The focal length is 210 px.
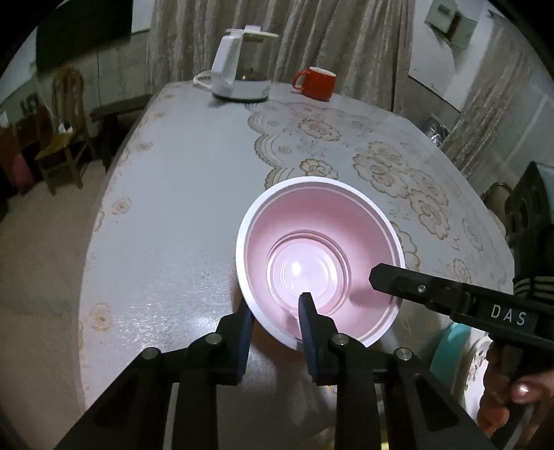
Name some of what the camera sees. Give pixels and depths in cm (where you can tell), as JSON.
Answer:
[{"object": "white kettle", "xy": [239, 69], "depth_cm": 32.6}, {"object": "red mug", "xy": [317, 82], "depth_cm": 44.6}, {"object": "flowered plate", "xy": [479, 363]}]

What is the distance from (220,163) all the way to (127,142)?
0.575 feet

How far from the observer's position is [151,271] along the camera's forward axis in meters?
0.16

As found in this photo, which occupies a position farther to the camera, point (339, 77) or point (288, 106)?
point (339, 77)

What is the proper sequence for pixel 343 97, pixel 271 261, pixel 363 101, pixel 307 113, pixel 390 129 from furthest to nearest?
1. pixel 363 101
2. pixel 343 97
3. pixel 390 129
4. pixel 307 113
5. pixel 271 261

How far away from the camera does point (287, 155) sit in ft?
0.94

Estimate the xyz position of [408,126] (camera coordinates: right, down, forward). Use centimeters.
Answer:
(51.0, -44.1, 61.0)

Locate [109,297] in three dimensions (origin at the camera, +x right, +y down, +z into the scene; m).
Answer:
(-0.142, 0.048, 0.136)

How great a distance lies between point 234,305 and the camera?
16.0 centimetres

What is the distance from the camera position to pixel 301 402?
124mm

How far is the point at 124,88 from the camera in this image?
3.411ft

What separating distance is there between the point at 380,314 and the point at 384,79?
6.234 ft

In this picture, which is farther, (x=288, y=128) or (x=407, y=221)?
(x=288, y=128)

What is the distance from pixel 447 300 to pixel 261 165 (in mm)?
247

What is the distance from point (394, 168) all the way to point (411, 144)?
262 mm

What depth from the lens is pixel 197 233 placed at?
18.9 cm

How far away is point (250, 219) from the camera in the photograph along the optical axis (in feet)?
0.41

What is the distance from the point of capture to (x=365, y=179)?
297 millimetres
